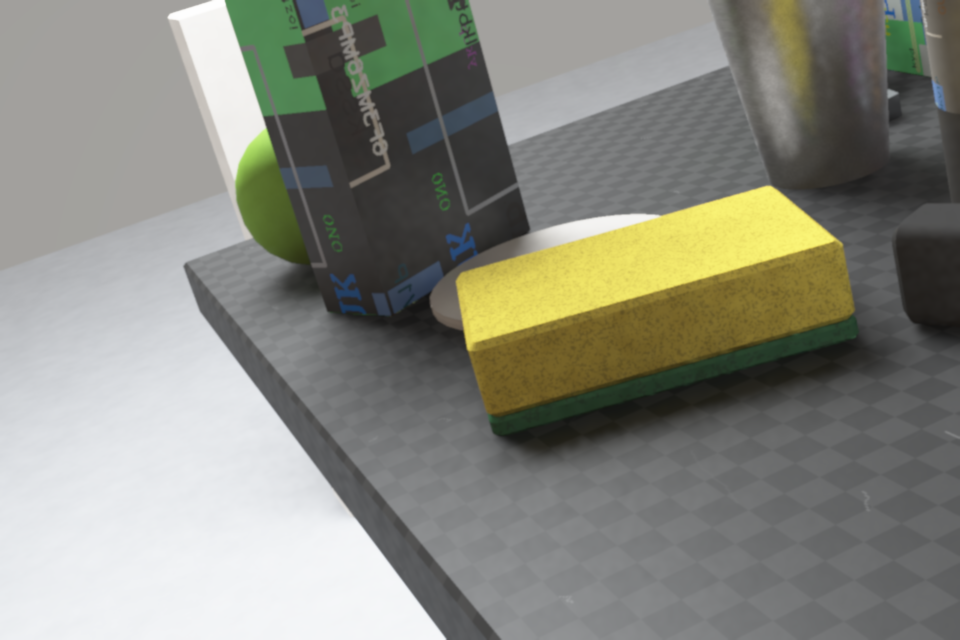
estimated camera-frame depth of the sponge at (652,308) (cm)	37.3
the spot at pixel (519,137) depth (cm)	434.8
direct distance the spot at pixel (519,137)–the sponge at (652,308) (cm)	402.1
